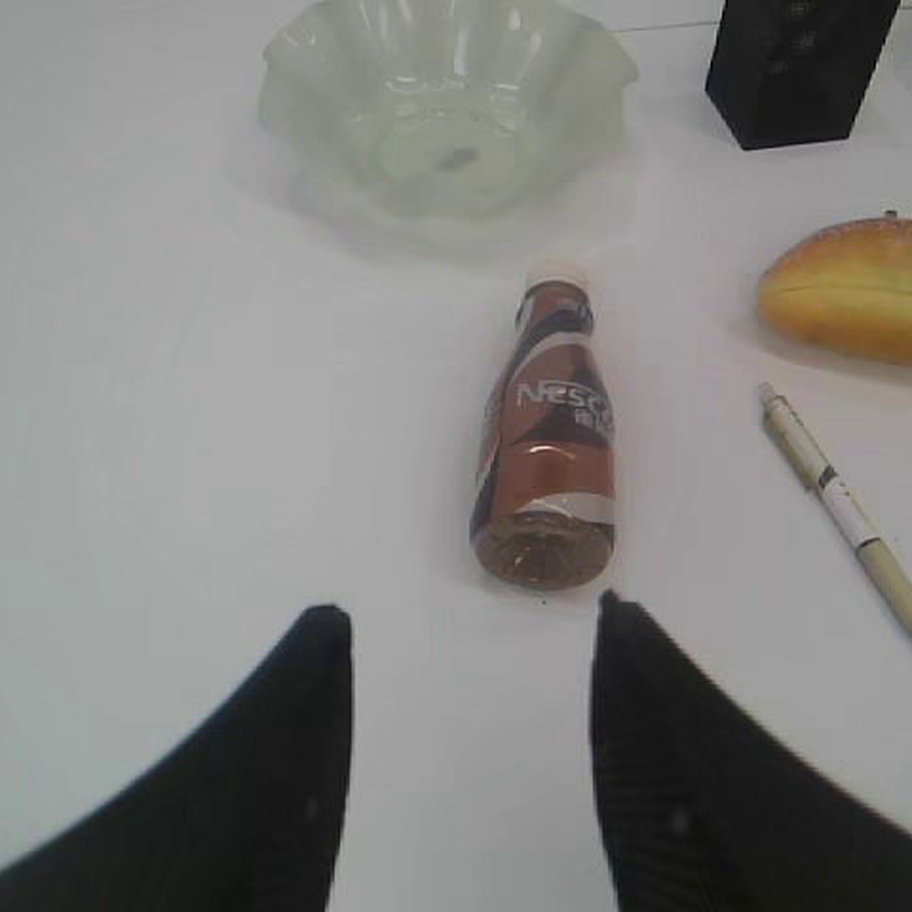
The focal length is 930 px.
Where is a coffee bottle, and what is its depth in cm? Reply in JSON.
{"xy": [544, 485], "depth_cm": 35.9}
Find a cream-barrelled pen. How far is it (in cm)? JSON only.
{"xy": [781, 418], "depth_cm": 44.2}
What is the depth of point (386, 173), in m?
0.560
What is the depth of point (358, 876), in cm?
32.6
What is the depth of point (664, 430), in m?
0.448
